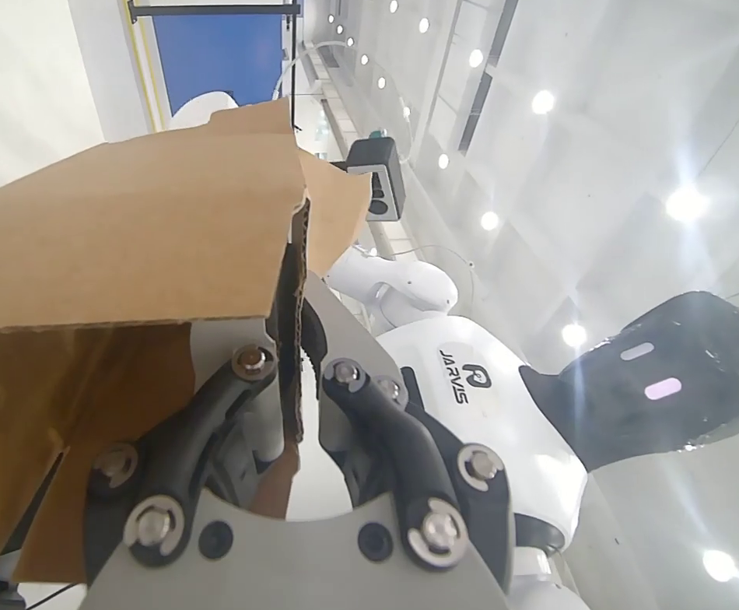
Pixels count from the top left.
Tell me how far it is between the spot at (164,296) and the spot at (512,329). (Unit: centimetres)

About 572.7 cm.

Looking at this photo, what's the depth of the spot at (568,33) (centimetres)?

About 430.5 cm.

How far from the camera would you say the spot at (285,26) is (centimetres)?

About 257.1 cm.

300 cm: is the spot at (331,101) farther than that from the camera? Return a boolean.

True

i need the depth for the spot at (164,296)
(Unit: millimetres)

About 66 mm.

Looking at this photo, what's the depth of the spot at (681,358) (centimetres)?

About 48.1 cm.

